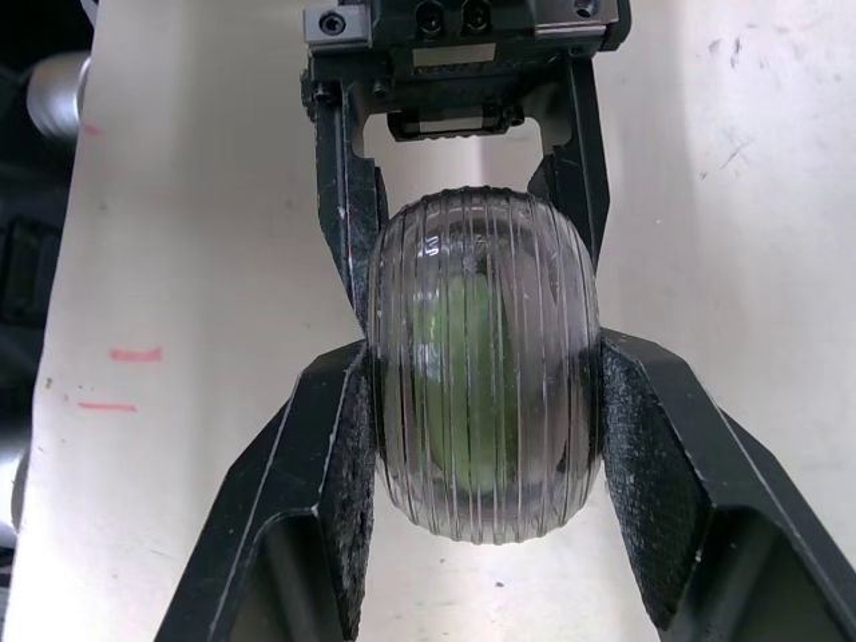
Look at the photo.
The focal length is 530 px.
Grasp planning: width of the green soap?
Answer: 1.6 centimetres.
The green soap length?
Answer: 3.6 centimetres.
